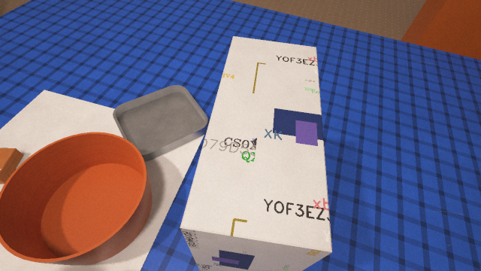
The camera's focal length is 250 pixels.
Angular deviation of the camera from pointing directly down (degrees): 37 deg
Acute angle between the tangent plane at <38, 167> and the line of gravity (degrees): 6 deg
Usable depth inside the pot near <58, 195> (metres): 0.065 metres
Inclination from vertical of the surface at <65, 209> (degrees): 90 deg
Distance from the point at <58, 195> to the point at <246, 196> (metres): 0.336 metres
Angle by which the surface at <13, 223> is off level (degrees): 84 deg
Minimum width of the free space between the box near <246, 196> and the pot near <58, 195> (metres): 0.083 metres
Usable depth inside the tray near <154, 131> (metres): 0.015 metres
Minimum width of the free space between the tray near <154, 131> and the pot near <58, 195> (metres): 0.011 metres
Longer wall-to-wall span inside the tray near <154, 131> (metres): 0.126 metres
